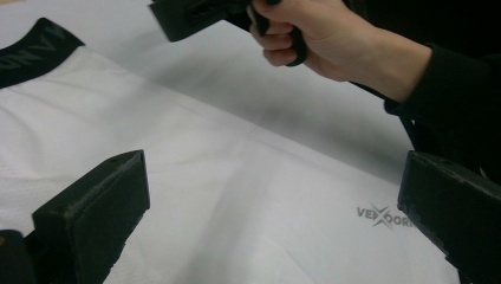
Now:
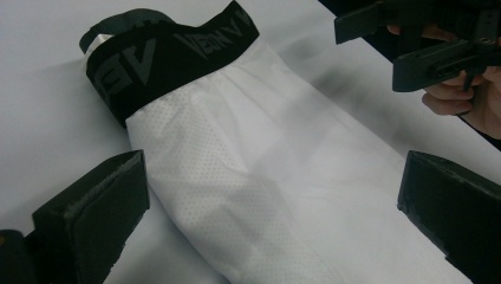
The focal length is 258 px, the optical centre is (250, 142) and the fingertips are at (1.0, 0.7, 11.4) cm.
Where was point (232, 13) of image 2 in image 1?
[41, 30]
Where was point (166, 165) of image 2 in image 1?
out of view
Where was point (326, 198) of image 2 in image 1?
[159, 182]
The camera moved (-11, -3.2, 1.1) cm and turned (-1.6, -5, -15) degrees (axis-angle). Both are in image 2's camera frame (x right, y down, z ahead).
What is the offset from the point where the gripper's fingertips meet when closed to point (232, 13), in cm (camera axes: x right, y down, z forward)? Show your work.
Match in image 1: (41, 30)
Lens distortion: small
Corrected for the turn = (41, 30) rotated by (1.6, 5, 15) degrees = (107, -17)
Shift in x = 107 - 232 = -125 px
Pixels from centre = 107 - 250 = -143 px
Depth = (focal length · move right - pixels from centre · move ahead) / shift = (258 · (-11) - (-143) · 1.1) / (-125) = (-2838 - (-157.3)) / (-125) = -2680.7 / (-125) = 21.4 cm
Right of the camera = (x - centre x) · depth / focal length = (232 - 250) · 21.4 / 258 = -1.5 cm
Down from the camera = (y - centre y) · depth / focal length = (13 - 142) · 21.4 / 258 = -10.7 cm
From the fingertips = (right, down, depth) - fingertips = (-1.5, -10.7, 21.4) - (1.0, 0.7, 11.4) = (-2.5, -11.4, 10.0) cm
Between the fingers? no
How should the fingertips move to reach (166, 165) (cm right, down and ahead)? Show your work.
Match in image 1: out of view, so can't triangulate
Depth by eye ≈ 13.1 cm
Right of the camera = (x - centre x) · depth / focal length = (166 - 250) · 13.1 / 258 = -4.3 cm
Down from the camera = (y - centre y) · depth / focal length = (165 - 142) · 13.1 / 258 = 1.2 cm
From the fingertips = (right, down, depth) - fingertips = (-4.3, 1.2, 13.1) - (1.0, 0.7, 11.4) = (-5.3, 0.5, 1.7) cm
Between the fingers? no
